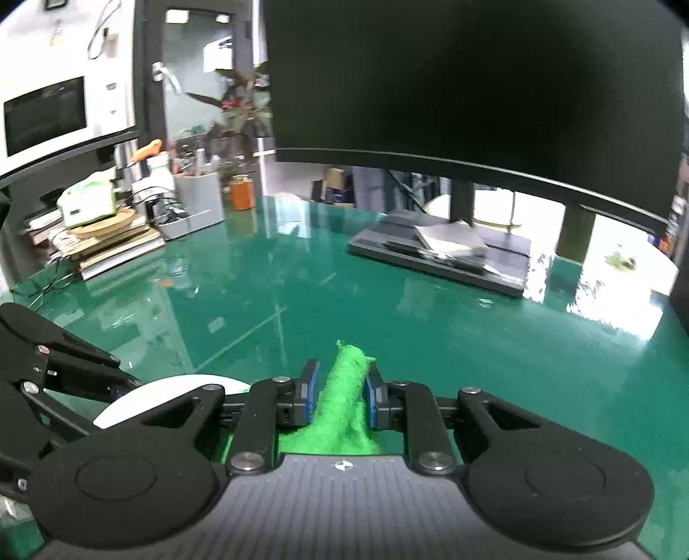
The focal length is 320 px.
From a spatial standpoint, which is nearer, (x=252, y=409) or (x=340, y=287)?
(x=252, y=409)

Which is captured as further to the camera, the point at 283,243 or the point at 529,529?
the point at 283,243

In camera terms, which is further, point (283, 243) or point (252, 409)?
point (283, 243)

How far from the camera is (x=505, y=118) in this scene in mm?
270

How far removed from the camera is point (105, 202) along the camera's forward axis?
414mm

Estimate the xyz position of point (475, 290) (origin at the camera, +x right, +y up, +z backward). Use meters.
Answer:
(0.148, 0.002, -0.332)

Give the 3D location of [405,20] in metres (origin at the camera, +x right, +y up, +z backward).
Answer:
(0.074, 0.308, -0.261)

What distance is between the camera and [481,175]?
1.042 ft

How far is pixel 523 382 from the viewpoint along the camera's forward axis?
0.700ft

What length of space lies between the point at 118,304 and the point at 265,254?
20.6cm

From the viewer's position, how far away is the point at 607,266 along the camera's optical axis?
496 millimetres

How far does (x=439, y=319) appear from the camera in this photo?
0.945 feet

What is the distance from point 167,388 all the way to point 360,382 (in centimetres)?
9.7

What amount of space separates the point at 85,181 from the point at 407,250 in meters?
0.54

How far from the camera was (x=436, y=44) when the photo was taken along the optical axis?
262 mm

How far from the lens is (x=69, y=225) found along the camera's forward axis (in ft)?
1.22

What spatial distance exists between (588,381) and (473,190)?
11.77 inches
